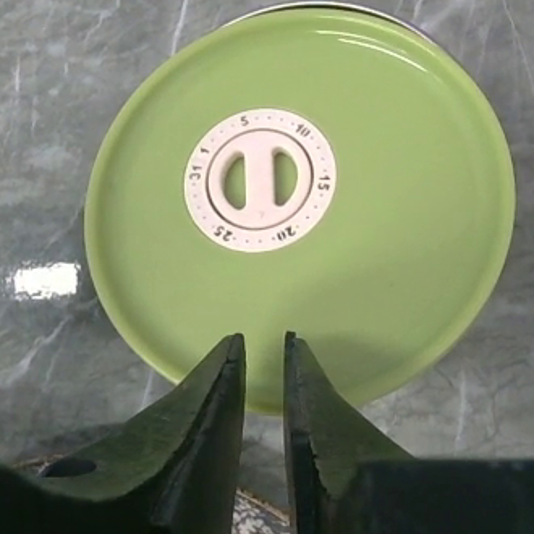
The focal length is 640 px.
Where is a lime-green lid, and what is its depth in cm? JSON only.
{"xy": [306, 175], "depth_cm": 17.4}
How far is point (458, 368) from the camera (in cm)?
23.7
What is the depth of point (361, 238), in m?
0.165
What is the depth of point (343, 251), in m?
0.166
